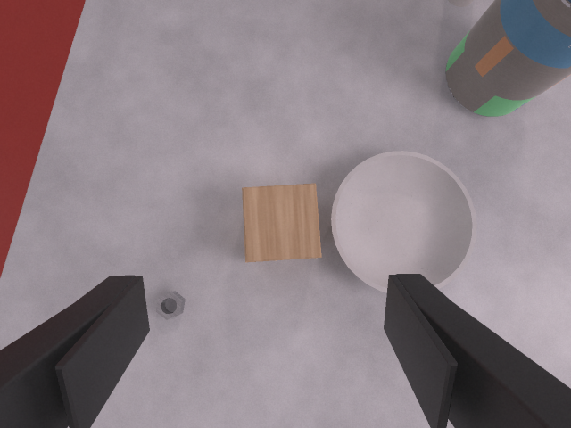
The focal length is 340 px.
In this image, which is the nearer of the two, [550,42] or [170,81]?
[550,42]

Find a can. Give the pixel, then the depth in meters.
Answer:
(511, 55), 0.195 meters

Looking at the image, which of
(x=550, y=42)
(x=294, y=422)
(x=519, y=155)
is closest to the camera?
(x=550, y=42)

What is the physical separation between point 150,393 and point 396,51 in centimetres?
30.8

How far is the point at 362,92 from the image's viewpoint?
25.7cm

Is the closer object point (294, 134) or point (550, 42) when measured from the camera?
point (550, 42)

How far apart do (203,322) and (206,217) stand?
73mm

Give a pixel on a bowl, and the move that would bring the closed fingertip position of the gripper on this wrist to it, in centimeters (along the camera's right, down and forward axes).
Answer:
[403,219], offset (9.1, -2.5, 12.9)

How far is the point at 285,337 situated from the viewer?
231mm

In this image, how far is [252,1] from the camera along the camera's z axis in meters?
0.267

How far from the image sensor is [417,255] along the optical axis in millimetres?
236

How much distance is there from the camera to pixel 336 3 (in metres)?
0.268

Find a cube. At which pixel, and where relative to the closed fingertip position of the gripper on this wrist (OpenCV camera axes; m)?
(281, 223), offset (0.004, -0.024, 0.086)

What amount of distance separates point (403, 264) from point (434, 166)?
0.232 feet

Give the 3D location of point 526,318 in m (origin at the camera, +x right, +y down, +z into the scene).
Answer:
(0.170, 0.074, 0.236)

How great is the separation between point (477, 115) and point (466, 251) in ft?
0.361

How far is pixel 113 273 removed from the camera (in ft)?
0.773

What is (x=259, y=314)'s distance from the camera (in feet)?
0.765

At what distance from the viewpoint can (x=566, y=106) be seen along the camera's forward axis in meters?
0.258

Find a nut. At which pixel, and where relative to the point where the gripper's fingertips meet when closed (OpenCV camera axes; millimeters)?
(162,307), offset (-77, 34, 116)

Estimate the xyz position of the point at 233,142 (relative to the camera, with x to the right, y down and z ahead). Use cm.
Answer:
(-3.9, -5.4, 25.0)
